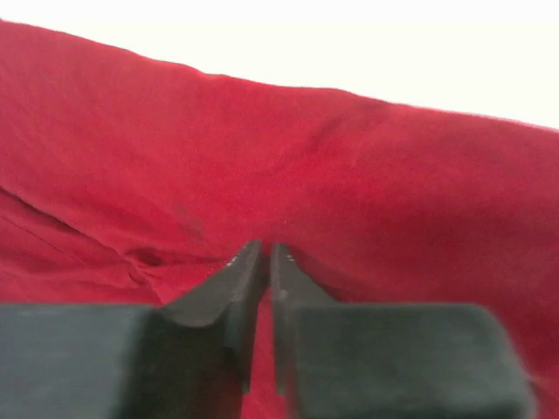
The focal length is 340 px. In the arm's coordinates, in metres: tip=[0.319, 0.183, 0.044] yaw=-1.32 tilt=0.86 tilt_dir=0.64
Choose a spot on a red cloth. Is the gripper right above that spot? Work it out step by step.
Red cloth: at (144, 166)
Going straight down, the gripper lands at: (272, 249)
Error right in the picture ~ -0.074 m
Error up in the picture ~ 0.038 m
Picture right, in the arm's axes = (cos(yaw), sin(yaw)) = (cos(-1.32), sin(-1.32)) = (0.248, -0.969)
Picture up, in the arm's axes = (-sin(yaw), cos(yaw)) = (0.969, 0.248)
Move = error right * picture right + error up * picture up = -0.074 * (0.248, -0.969) + 0.038 * (0.969, 0.248) = (0.018, 0.081) m
Target = tip + move = (0.319, 0.183) + (0.018, 0.081) = (0.337, 0.264) m
Length of the move = sqrt(0.018**2 + 0.081**2) = 0.083 m
Lined up (within 0.02 m)? 0.083 >= 0.02, so no
